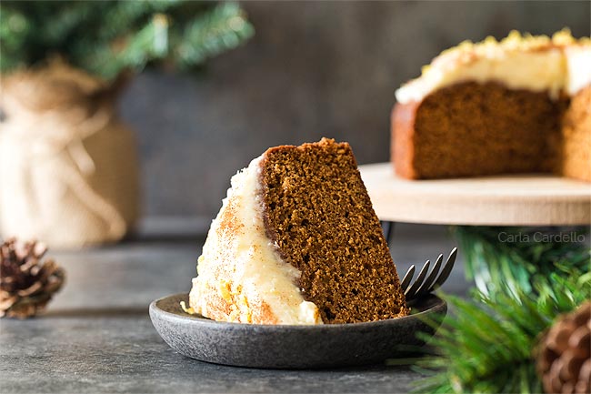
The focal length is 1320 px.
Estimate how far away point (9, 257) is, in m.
0.856
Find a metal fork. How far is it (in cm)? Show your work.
Pixel: (429, 278)
Edges: (405, 292), (456, 255)
Apparent size = √((456 − 405)² + (292 − 255)²) = 63 px
Actual size ≈ 3.5 cm
Depth = focal length × actual size / apparent size = 1320 × 3.5 / 63 = 73.3 cm
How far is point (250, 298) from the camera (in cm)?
66.8
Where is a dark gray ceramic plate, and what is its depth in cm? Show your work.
Pixel: (292, 338)
Edges: (158, 332), (431, 332)
Apparent size = 431 − 158 = 273 px
Actual size ≈ 13.6 cm
Depth = focal length × actual size / apparent size = 1320 × 13.6 / 273 = 65.8 cm
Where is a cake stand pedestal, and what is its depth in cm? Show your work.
Pixel: (479, 210)
Edges: (372, 201), (590, 217)
Apparent size = √((590 − 372)² + (217 − 201)²) = 219 px
Actual size ≈ 14.3 cm
Depth = focal length × actual size / apparent size = 1320 × 14.3 / 219 = 86.2 cm
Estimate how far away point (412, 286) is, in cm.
72.7
